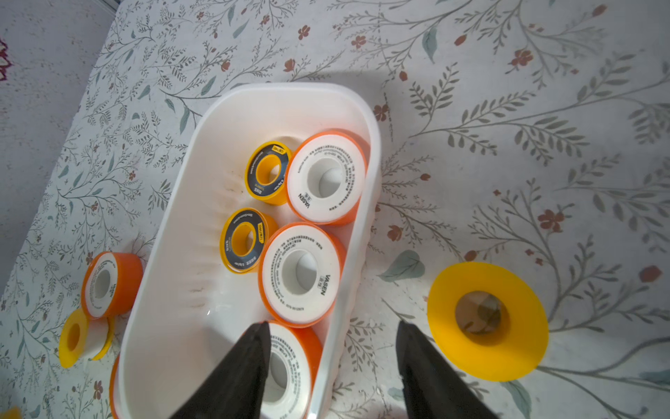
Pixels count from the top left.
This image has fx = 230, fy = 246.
Question: How much further along its pointing direction must the tool tip go to reach the level of the plain yellow spool @ [485, 318]?
Answer: 4.3 cm.

Question: can u tell if the plain yellow spool @ [485, 318] is left or right of gripper
Answer: Right.

